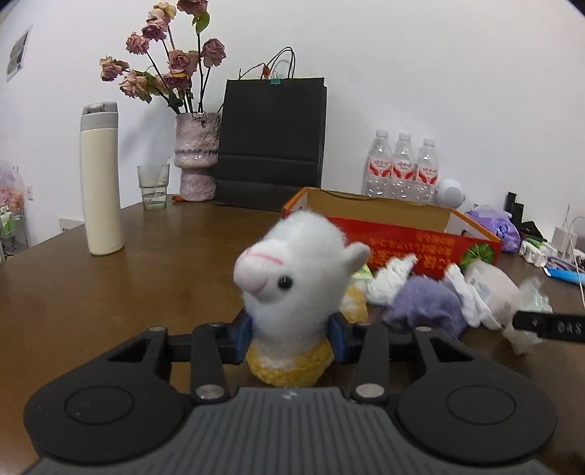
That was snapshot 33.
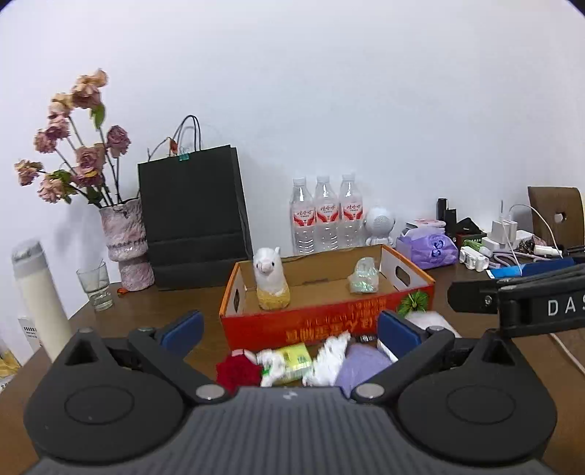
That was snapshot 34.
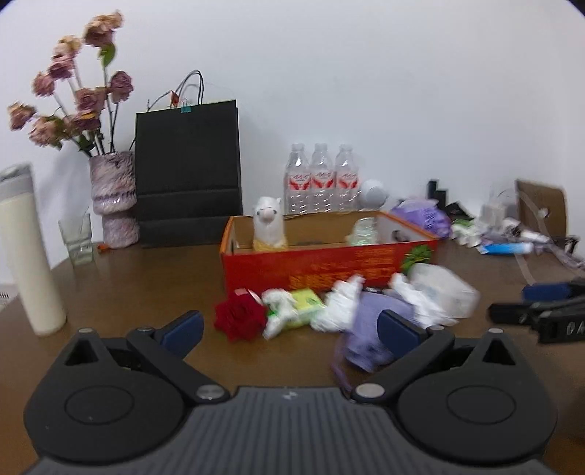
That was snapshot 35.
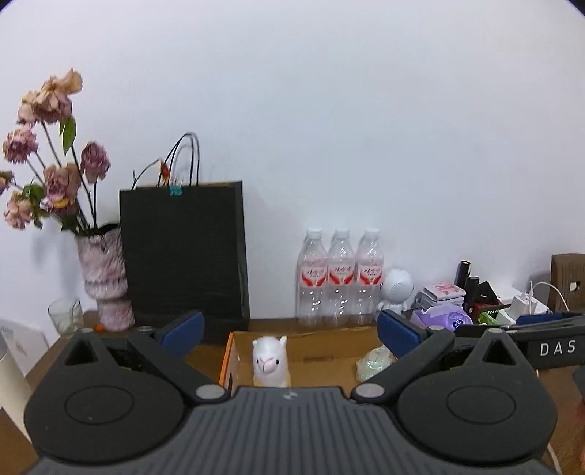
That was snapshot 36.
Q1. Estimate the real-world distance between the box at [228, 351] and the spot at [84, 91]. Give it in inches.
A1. 27.5

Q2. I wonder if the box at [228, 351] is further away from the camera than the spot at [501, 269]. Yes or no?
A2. No

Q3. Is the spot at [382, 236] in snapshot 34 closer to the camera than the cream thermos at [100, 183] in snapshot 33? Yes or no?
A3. No

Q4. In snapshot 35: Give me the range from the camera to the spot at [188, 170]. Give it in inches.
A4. 21.8

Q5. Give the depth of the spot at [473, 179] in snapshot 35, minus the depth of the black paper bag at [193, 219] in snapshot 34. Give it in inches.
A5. 7.0

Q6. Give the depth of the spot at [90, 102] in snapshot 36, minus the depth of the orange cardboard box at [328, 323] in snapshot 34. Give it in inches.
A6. 3.8

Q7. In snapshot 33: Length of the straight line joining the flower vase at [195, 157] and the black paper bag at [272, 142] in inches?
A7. 7.9

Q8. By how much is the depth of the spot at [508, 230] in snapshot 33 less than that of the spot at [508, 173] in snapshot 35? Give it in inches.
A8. 12.2

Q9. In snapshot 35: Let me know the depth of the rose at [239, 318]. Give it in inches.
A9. 10.9

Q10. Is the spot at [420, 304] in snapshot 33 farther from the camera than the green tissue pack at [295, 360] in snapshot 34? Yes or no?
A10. No

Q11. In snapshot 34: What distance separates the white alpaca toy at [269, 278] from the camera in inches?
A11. 18.0

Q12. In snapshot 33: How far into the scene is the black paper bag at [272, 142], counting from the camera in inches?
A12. 23.3

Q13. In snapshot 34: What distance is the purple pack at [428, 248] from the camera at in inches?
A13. 22.7

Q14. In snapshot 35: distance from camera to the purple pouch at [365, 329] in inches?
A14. 9.3

